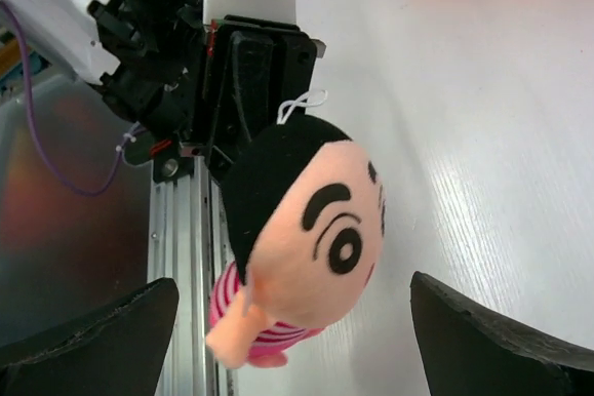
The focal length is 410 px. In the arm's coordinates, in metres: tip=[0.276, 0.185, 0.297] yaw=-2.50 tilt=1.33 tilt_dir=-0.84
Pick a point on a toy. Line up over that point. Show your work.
Toy: at (303, 198)
Spot straight below the gripper: (337, 319)
Offset right in the picture ~ 0.000 m
Offset up in the picture ~ 0.042 m
Picture right, in the arm's axes = (cos(yaw), sin(yaw)) = (cos(-2.50), sin(-2.50)) = (-0.801, -0.598)
Picture up, in the arm's axes = (-sin(yaw), cos(yaw)) = (0.598, -0.801)
Move = offset right * picture right + offset up * picture up = 0.000 * (-0.801, -0.598) + 0.042 * (0.598, -0.801) = (0.025, -0.034) m
Target = tip + move = (0.276, 0.185) + (0.025, -0.034) = (0.301, 0.151) m
Length of the move = sqrt(0.025**2 + (-0.034)**2) = 0.042 m
Lined up to begin with (within 0.02 m)? 0.042 >= 0.02, so no
